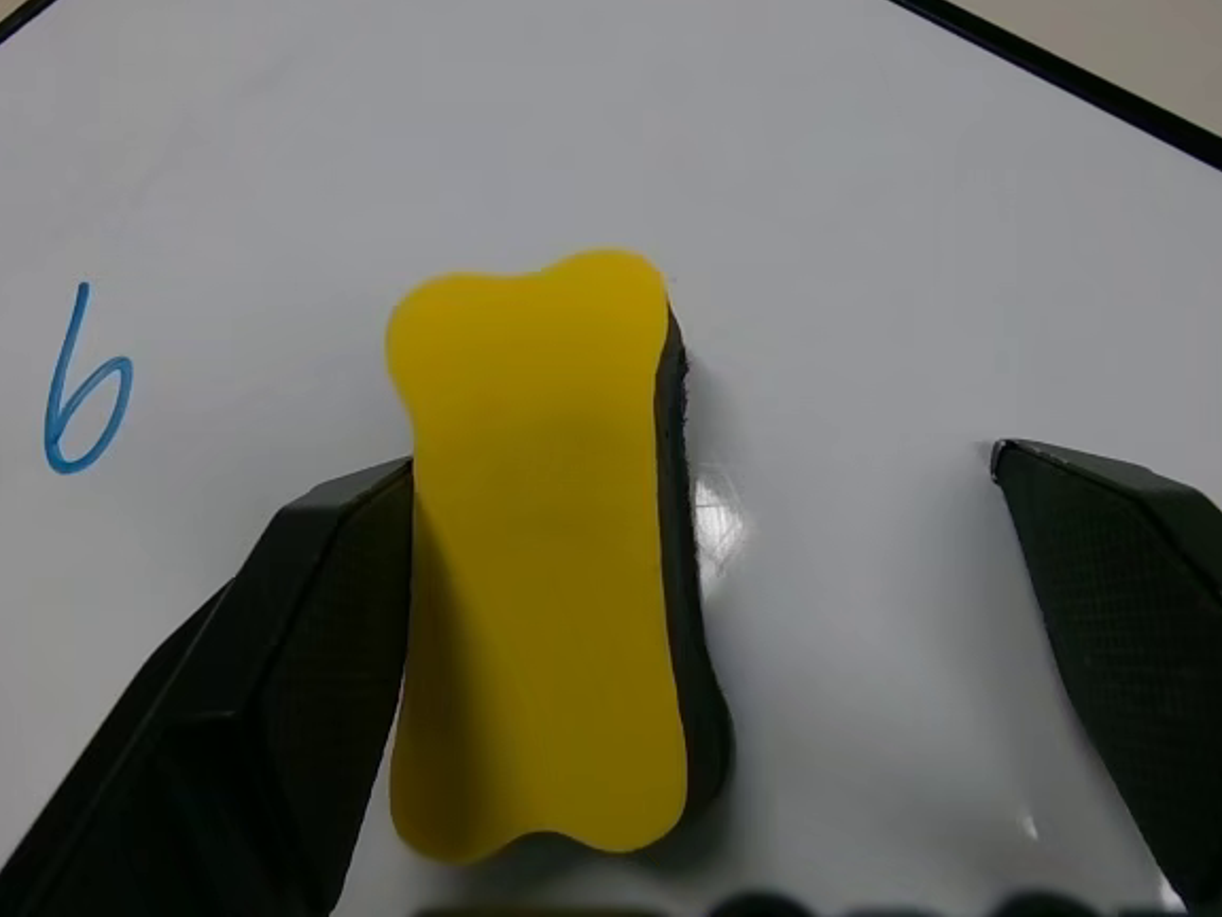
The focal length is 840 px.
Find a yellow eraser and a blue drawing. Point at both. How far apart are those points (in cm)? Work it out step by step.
Yellow eraser: at (565, 710), depth ≈ 8.7 cm
Blue drawing: at (60, 412), depth ≈ 13.8 cm
Offset across the image ≈ 9.3 cm
Depth offset = 13.8 − 8.7 = 5.1 cm
Total distance = √(offset across the image² + depth offset²) = √(9.3² + 5.1²) = 10.6 cm
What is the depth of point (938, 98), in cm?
13.2
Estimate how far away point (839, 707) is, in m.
0.100
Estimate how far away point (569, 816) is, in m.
0.084
